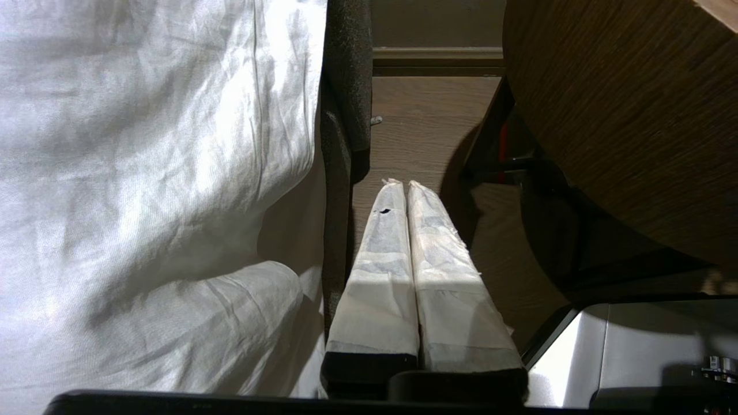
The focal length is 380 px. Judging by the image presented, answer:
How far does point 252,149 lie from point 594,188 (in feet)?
0.782

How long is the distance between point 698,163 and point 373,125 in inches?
23.85

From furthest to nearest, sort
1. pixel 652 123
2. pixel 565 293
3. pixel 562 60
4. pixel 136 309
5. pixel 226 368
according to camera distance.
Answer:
pixel 565 293, pixel 562 60, pixel 652 123, pixel 226 368, pixel 136 309

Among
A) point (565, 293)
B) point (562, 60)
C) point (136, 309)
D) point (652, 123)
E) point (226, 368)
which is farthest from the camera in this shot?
point (565, 293)

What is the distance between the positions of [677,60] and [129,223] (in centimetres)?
23.5

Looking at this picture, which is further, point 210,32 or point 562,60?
point 562,60

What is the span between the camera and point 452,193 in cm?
72.8

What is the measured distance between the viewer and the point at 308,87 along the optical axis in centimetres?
19.4

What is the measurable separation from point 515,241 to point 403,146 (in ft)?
0.915

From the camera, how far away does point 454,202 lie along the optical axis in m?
0.726

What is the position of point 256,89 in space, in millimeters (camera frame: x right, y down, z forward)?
(-53, -57, 176)

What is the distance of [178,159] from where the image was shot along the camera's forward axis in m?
0.146

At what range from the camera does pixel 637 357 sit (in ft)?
1.334

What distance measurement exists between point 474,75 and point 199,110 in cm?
70.0

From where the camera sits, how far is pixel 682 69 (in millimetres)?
170

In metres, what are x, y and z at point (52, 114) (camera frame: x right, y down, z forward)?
(-0.097, -0.029, 0.114)

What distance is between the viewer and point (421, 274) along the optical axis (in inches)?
3.64

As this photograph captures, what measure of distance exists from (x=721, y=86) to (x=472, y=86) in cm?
62.6

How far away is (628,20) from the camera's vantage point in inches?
7.06

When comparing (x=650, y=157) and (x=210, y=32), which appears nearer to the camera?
(x=210, y=32)

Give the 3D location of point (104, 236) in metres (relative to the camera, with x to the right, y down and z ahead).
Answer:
(-0.086, 0.009, 0.121)

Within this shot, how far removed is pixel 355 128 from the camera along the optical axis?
55.6cm
